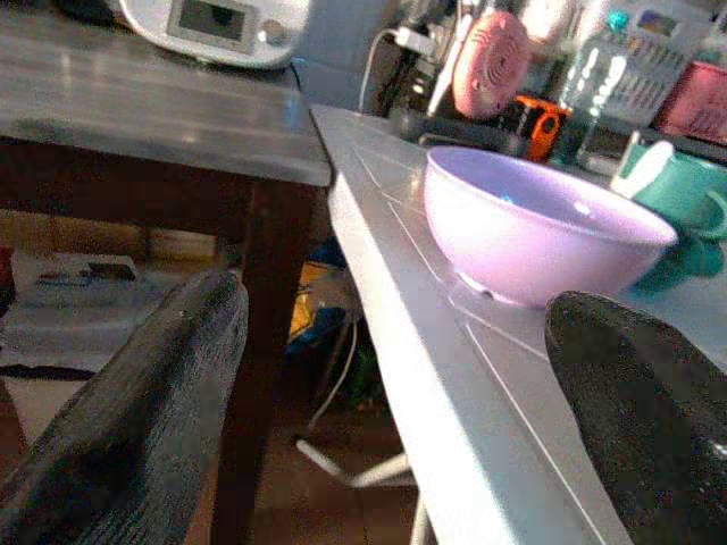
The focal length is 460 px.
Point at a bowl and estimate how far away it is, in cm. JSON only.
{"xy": [528, 232], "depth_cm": 22.2}
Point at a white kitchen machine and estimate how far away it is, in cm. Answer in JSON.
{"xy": [241, 33], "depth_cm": 68.7}
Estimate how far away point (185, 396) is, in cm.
6.7
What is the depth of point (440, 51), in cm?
76.0
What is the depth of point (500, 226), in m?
0.230
